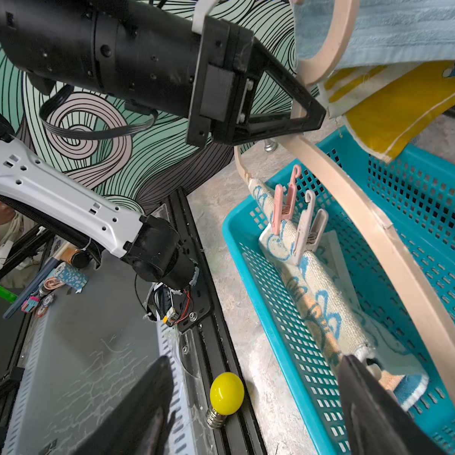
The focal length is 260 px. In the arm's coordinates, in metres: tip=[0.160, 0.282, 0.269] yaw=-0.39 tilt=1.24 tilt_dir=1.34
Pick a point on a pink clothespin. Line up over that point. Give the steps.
Pink clothespin: pixel (278, 210)
Going straight down, the gripper lands at: (355, 440)
Gap right in the image ≈ -0.012 m
Gap up in the image ≈ 0.170 m
Image right, in the arm's axes = (cos(yaw), sin(yaw)) = (cos(-0.39), sin(-0.39)) = (0.925, -0.380)
Image up, in the arm's axes = (-sin(yaw), cos(yaw)) = (0.380, 0.925)
Move = gap right × image right + gap up × image up = -0.012 × (0.925, -0.380) + 0.170 × (0.380, 0.925) = (0.054, 0.162) m
Target = tip + move = (0.160, 0.282) + (0.054, 0.162) = (0.214, 0.444) m
Length of the move = √(0.054² + 0.162²) = 0.171 m
Lined up before the move (within 0.02 m)? 0.171 ≥ 0.02, so no
